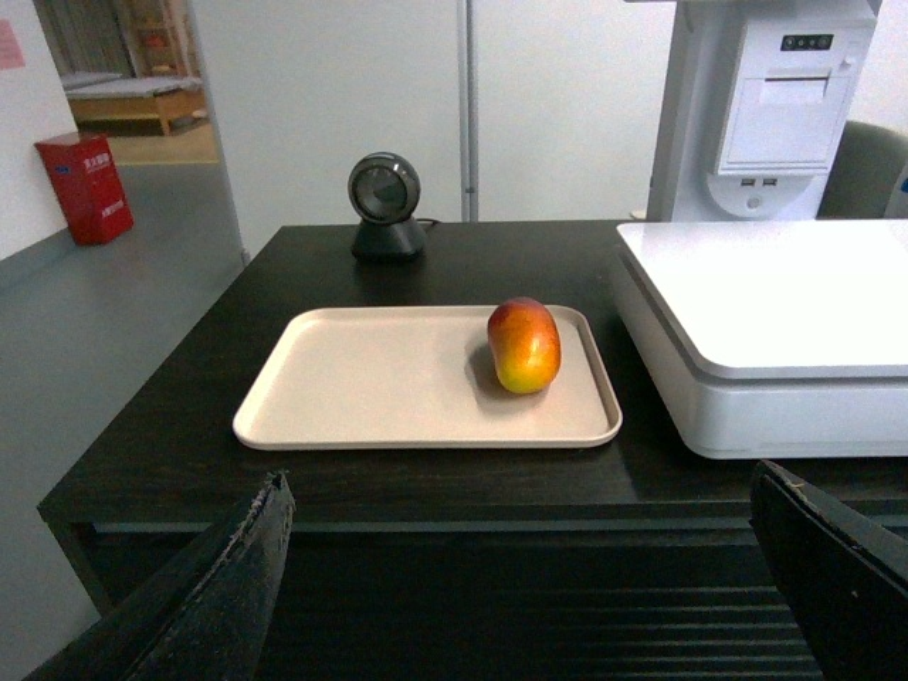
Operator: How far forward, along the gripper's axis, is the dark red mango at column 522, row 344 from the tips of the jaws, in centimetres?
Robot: 32.3 cm
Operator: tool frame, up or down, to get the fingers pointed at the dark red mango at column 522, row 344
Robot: down
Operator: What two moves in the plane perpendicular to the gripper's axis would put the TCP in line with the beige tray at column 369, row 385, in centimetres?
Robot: 9.2 cm to the left, 20.9 cm down
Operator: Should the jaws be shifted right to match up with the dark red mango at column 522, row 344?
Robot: yes
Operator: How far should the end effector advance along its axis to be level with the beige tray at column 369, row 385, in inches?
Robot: 13.4 in
